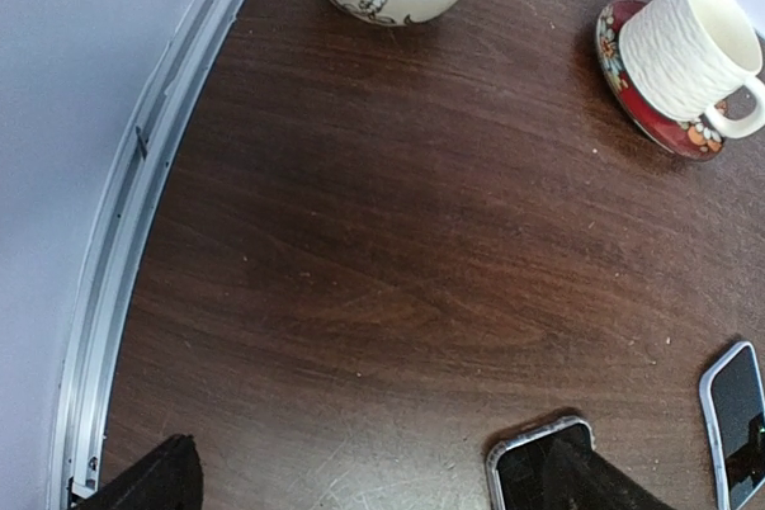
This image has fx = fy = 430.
In the photo, which way is toward the cup near column 690, row 46 for the gripper, vertically speaking?

up

Would a 30 cm advance of the gripper push its fingertips past the spot where they're even with the cup near column 690, row 46? Answer yes or no.

Yes.

The phone near column 732, row 388 remains still. In the picture, must the cup near column 690, row 46 travel down or up to get to it?

down

Is the phone near column 732, row 388 positioned right of where the gripper is? Answer yes or no.

Yes.

fingertips past the phone near column 732, row 388 after moving the gripper 4.9 cm forward? Answer yes or no.

No.

